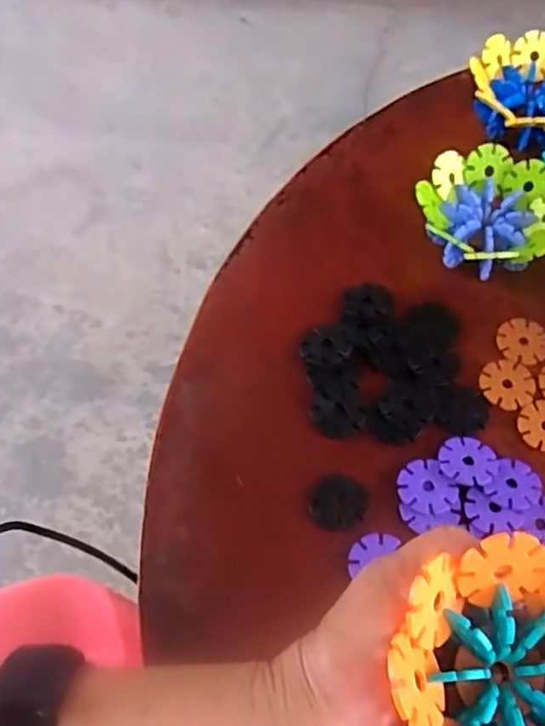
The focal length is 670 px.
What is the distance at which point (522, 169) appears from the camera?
42.5cm

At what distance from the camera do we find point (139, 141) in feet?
4.231

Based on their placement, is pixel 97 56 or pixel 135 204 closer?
pixel 135 204

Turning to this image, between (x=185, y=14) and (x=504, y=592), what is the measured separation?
1469mm

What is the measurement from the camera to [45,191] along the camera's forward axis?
1.231 m

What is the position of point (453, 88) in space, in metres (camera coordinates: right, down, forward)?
(0.138, -0.202, 0.519)

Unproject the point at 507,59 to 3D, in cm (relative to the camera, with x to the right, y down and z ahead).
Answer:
(16.9, -21.2, 49.0)

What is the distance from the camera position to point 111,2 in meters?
1.487

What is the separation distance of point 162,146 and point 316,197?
2.876ft

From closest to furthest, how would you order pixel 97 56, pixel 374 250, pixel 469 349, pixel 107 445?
pixel 469 349 → pixel 374 250 → pixel 107 445 → pixel 97 56

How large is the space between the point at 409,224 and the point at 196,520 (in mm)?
238

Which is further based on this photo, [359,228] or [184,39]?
[184,39]

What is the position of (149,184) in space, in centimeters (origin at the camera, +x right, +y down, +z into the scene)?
(-20.2, -29.8, 123.5)

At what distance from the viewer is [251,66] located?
4.471 ft

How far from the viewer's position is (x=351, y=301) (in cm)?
41.6

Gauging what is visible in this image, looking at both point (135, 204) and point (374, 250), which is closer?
point (374, 250)

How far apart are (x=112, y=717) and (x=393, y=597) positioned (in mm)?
97

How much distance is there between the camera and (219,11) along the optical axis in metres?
1.443

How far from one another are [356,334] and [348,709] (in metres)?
0.238

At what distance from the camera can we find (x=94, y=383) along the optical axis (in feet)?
3.364

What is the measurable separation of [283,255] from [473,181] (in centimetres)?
13.0

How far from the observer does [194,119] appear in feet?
4.310

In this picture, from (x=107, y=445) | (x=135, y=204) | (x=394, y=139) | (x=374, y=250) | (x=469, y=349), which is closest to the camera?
(x=469, y=349)
